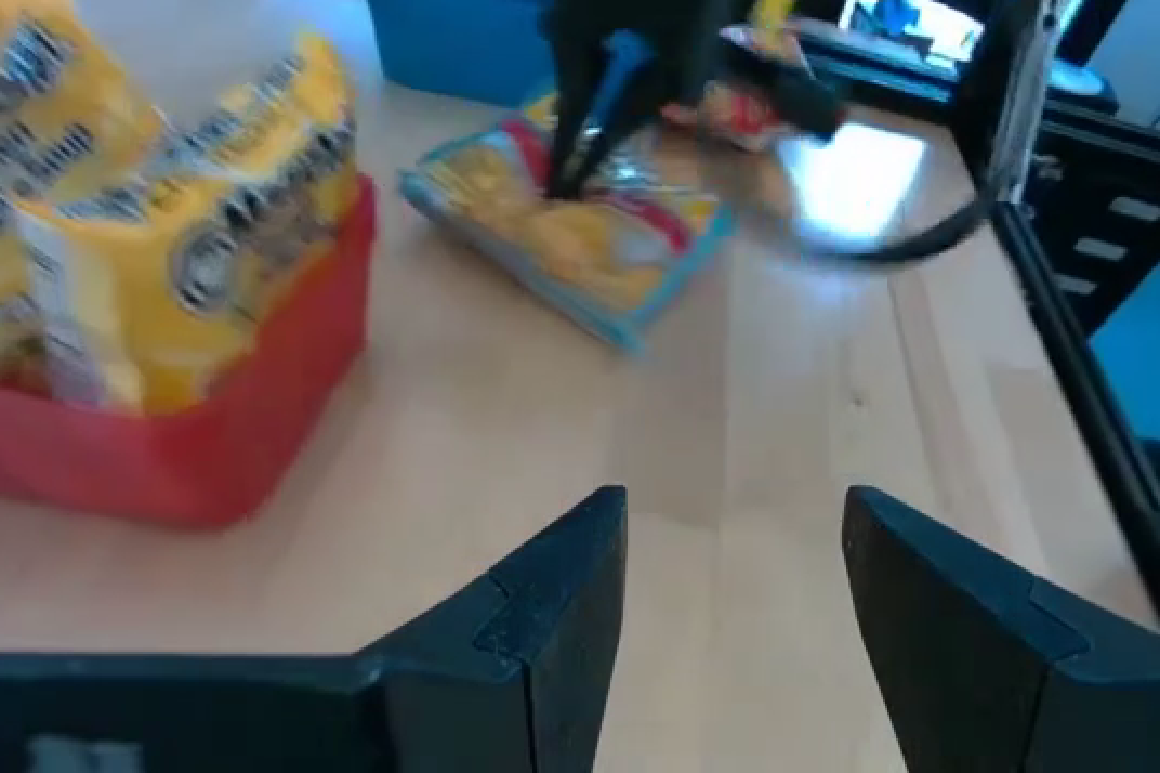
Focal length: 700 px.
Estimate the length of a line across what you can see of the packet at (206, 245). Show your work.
Actual span: about 10.0 cm
Edges: (45, 339), (354, 160)
Span in the image = sqrt((354 - 45)^2 + (339 - 160)^2) = 357 px
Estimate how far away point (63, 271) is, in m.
0.156
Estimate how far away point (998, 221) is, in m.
0.493
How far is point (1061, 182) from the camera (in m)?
0.604
